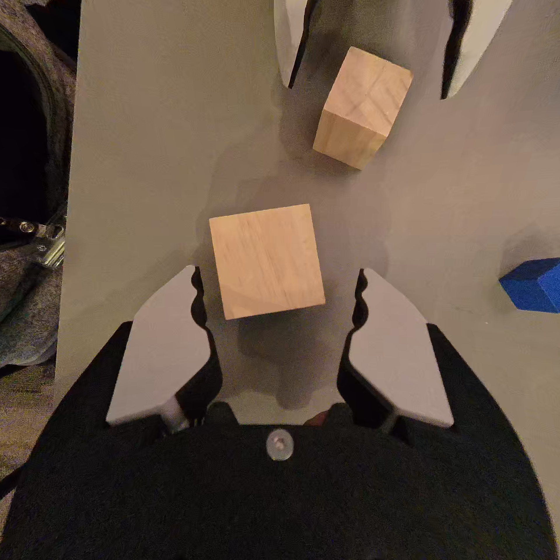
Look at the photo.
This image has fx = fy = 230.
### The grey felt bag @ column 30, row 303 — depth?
Maybe 9.8 inches.

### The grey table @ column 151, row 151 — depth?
Maybe 6.5 inches.

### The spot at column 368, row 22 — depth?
Maybe 6.6 inches.

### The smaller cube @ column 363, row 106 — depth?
Maybe 5.0 inches.

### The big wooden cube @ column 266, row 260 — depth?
Maybe 4.6 inches.

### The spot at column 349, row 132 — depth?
Maybe 5.4 inches.

